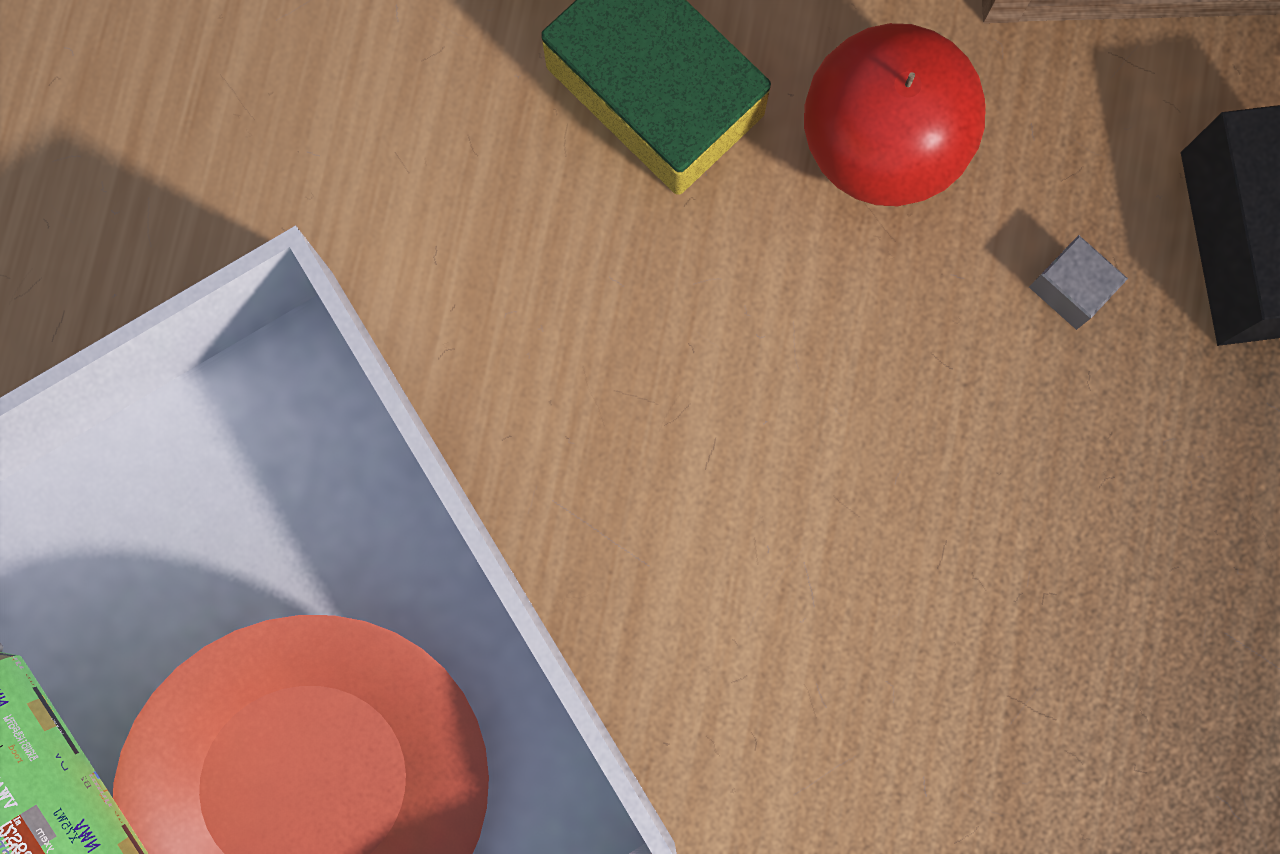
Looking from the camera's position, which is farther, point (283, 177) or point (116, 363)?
point (283, 177)

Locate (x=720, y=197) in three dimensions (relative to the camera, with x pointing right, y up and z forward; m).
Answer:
(0.037, 0.107, 0.711)

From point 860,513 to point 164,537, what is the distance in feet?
1.024

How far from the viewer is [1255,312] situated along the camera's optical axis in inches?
25.72

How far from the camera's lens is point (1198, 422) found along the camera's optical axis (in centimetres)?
69.4

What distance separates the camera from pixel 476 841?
65.1cm

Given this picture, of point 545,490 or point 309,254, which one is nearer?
point 309,254

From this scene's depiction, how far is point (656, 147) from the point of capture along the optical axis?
675mm

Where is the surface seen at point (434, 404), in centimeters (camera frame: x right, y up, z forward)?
(-9.4, 1.0, 69.6)

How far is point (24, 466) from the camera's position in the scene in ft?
2.258

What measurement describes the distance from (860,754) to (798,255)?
227 millimetres

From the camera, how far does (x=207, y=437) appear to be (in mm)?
691

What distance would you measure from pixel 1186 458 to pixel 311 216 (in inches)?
16.37

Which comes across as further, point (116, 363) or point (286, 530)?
point (286, 530)

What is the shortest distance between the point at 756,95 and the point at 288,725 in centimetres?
33.9

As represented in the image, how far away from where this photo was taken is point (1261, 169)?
2.155ft

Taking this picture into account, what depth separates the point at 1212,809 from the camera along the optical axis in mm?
667
